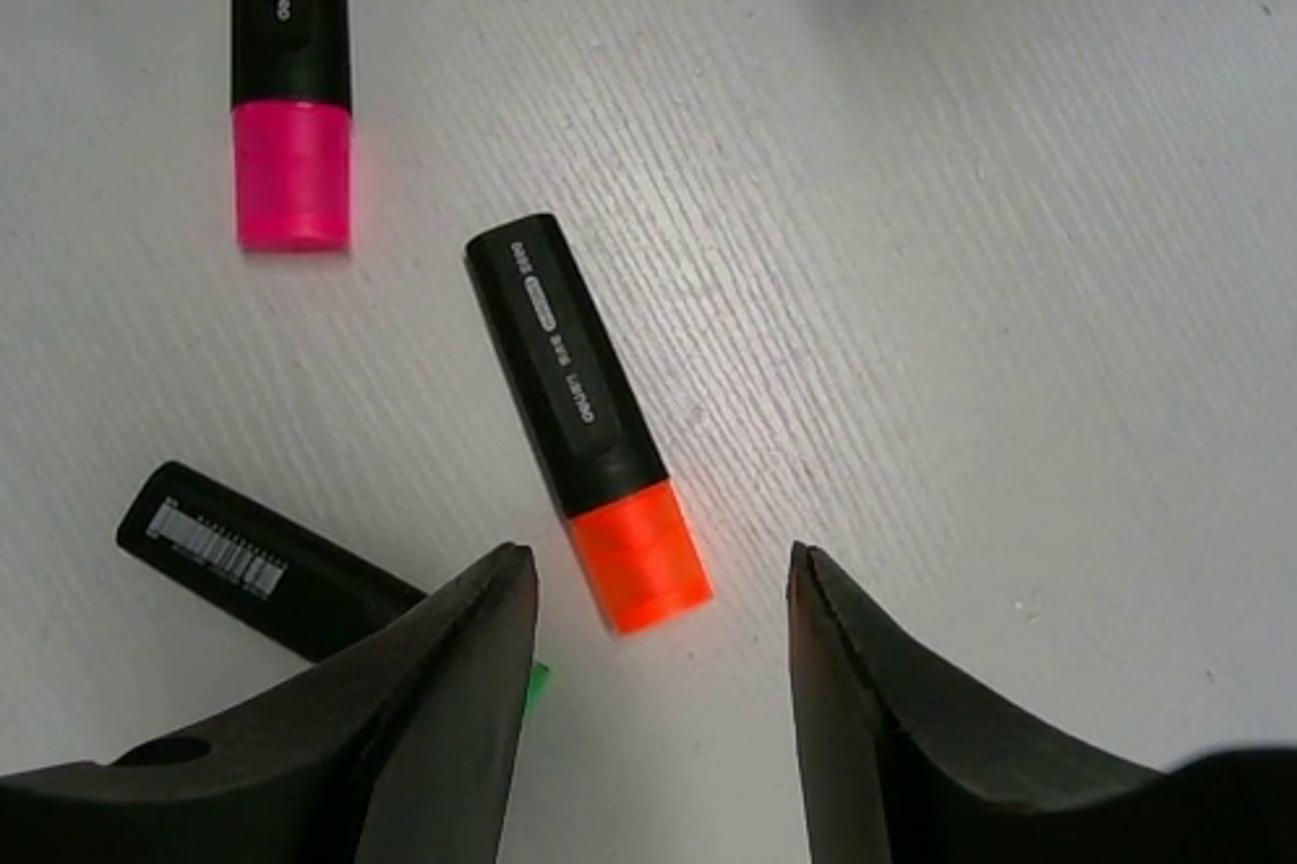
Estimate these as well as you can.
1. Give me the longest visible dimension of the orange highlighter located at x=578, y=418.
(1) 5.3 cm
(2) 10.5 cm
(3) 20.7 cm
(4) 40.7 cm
2
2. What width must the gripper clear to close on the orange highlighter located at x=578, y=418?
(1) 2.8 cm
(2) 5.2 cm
1
